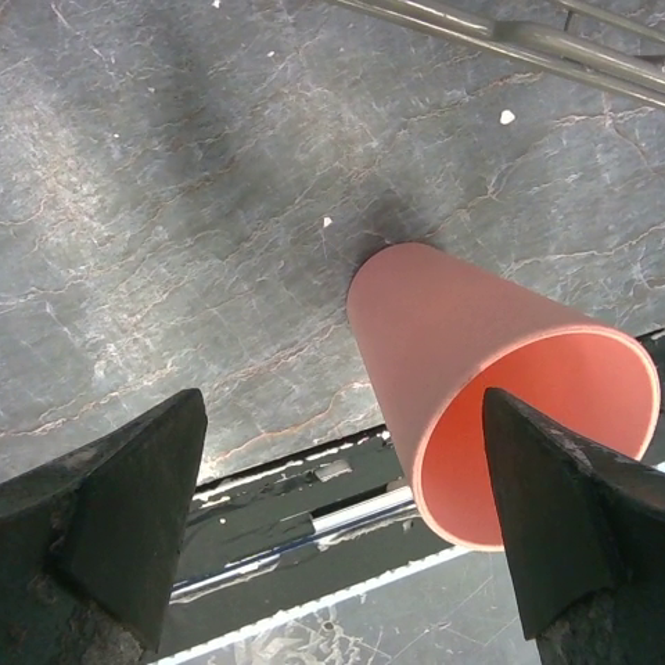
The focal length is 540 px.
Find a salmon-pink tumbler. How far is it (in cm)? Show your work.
Position in the image: (446, 331)
Endpoints: (386, 421), (615, 329)
Size in the image = sqrt((615 - 386)^2 + (421 - 329)^2) = 247 px
Actual size ≈ 7.7 cm
Distance from the camera = focal length * actual size / size in the image = 540 * 7.7 / 247 = 16.8 cm
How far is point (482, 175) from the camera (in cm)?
26.3
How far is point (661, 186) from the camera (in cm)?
29.4
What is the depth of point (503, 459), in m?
0.136
